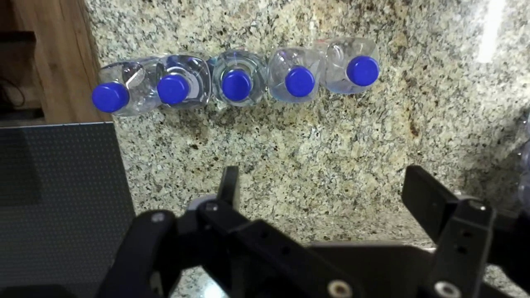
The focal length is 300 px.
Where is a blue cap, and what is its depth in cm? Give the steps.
Location: (363, 67)
Opposite edges: (346, 71), (379, 71)
Span in the image = 379 − 346 = 33 px
Actual span ≈ 3.2 cm
Distance = focal length × actual span ÷ span in the image = 300 × 3.2 ÷ 33 = 29.1 cm
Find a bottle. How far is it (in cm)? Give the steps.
Location: (341, 80)
Opposite edges: (345, 37), (350, 93)
Span in the image = √((350 − 345)² + (93 − 37)²) = 56 px
Actual span ≈ 6.9 cm
Distance = focal length × actual span ÷ span in the image = 300 × 6.9 ÷ 56 = 37.0 cm
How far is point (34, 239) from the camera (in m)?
1.600
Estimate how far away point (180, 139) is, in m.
0.521
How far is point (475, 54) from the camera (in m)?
0.478
